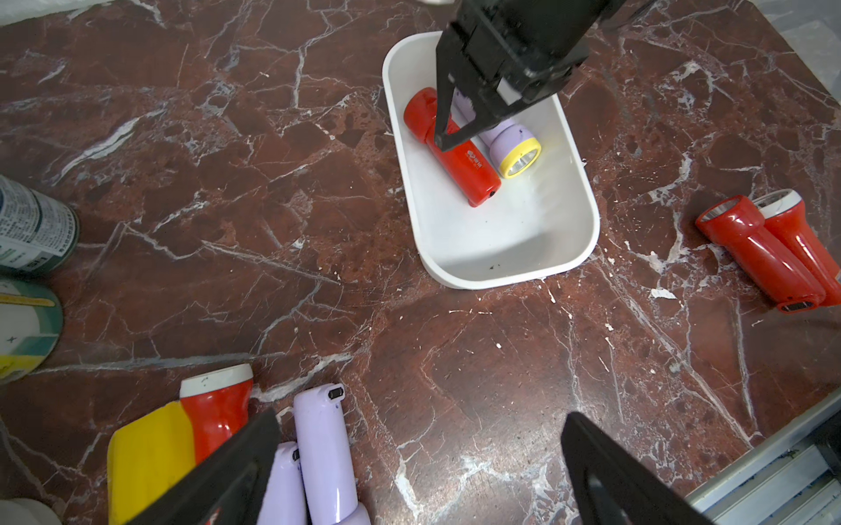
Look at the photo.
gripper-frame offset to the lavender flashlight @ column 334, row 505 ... left 6.1 cm, down 15.6 cm and forward 5.2 cm
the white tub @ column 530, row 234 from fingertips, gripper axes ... right 12.0 cm, down 3.1 cm and forward 23.2 cm
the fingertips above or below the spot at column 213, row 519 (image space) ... above
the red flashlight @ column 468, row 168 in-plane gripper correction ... right 4.9 cm and up 3.3 cm
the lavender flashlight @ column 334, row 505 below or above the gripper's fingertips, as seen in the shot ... below
